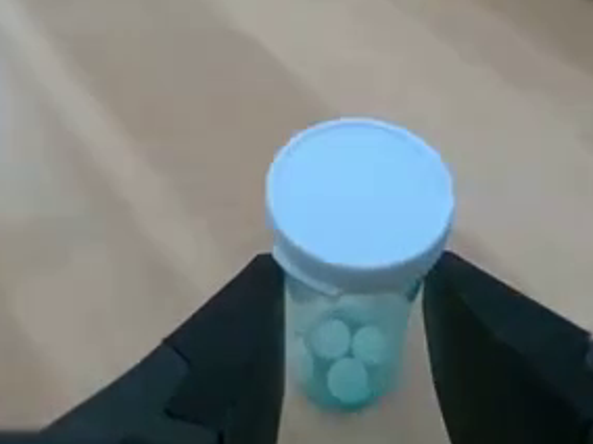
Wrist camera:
The small bottle at pixel (360, 190): how wide in m?
=> My estimate is 0.021m.
Quick one: depth of the small bottle at pixel (360, 190) in m?
=> 0.095m from the camera.
